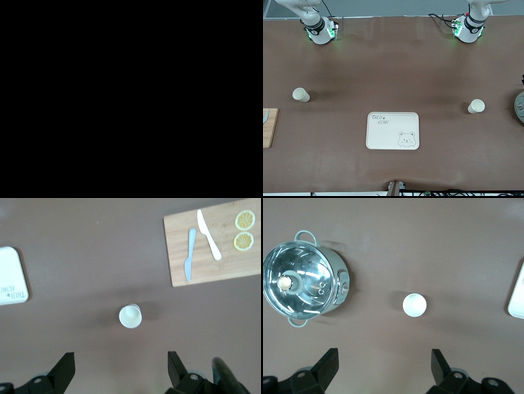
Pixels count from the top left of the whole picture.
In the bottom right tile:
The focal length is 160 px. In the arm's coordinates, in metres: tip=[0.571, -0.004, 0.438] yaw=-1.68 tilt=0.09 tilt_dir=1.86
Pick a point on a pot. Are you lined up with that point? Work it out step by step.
Pot: at (302, 280)
Spot straight below the gripper: (401, 299)
Offset right in the picture ≈ -0.284 m
Offset up in the picture ≈ 0.083 m
Picture right, in the arm's axes = (cos(yaw), sin(yaw)) = (cos(-1.68), sin(-1.68)) = (-0.109, -0.994)
Picture up, in the arm's axes = (-sin(yaw), cos(yaw)) = (0.994, -0.109)
Move = offset right * picture right + offset up * picture up = -0.284 * (-0.109, -0.994) + 0.083 * (0.994, -0.109) = (0.113, 0.273) m
Goal = tip + move = (0.571, -0.004) + (0.113, 0.273) = (0.684, 0.269) m
Distance to move = sqrt(0.113^2 + 0.273^2) = 0.295 m
Lined up (within 0.02 m)? 0.295 >= 0.02, so no
